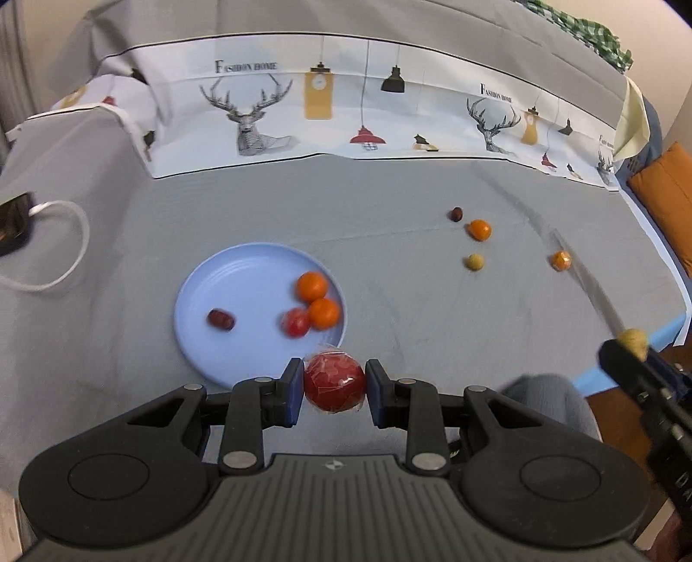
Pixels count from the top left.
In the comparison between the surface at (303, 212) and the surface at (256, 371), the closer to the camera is the surface at (256, 371).
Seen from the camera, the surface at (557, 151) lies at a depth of 0.80 metres.
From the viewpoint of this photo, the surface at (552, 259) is 0.54 metres away.
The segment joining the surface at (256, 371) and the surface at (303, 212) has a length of 0.27 metres.
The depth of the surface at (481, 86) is 0.64 metres.
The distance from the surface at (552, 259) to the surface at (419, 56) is 0.53 metres.
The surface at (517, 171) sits 0.70 metres from the camera.
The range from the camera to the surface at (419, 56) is 0.57 metres.
